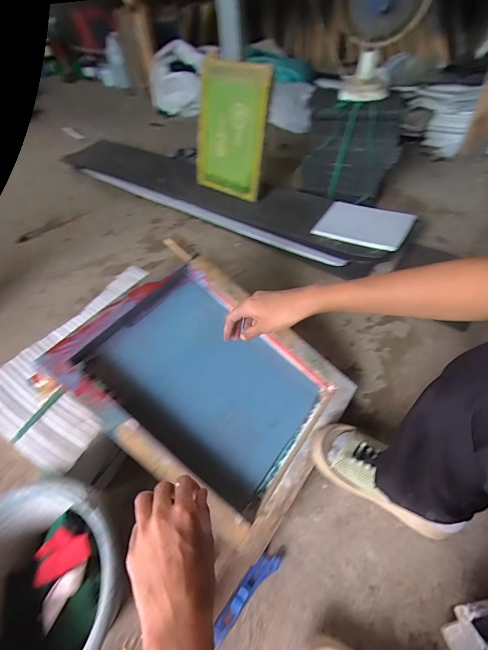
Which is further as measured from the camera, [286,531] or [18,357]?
[18,357]

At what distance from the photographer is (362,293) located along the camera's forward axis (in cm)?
33.8

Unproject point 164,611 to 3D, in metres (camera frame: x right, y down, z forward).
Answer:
(-0.056, 0.204, 0.230)

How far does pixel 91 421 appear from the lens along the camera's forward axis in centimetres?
54.1

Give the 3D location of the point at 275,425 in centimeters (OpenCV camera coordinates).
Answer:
(6.1, 19.7, 62.9)

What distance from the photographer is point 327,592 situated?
479mm

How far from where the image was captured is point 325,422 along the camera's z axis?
24.40 inches

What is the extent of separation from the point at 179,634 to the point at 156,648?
0.02 m

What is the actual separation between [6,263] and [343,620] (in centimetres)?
136.0

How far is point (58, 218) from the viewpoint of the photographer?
124.0cm

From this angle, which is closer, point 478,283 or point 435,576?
point 478,283

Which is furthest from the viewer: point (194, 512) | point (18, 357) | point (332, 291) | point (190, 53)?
point (190, 53)

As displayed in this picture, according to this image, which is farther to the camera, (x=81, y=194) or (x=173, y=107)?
(x=173, y=107)

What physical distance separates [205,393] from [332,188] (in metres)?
0.93

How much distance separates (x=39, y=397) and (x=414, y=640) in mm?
683

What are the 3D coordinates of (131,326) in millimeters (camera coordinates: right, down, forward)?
(-213, 4, 611)

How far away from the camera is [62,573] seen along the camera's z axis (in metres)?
0.45

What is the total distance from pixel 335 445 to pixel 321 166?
3.226ft

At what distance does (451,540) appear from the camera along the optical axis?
510mm

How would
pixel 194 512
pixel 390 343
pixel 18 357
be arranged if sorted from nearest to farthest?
pixel 194 512
pixel 18 357
pixel 390 343

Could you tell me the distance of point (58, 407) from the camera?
1.855 feet

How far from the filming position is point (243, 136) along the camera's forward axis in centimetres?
102.4

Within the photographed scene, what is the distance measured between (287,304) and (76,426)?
41.6 cm
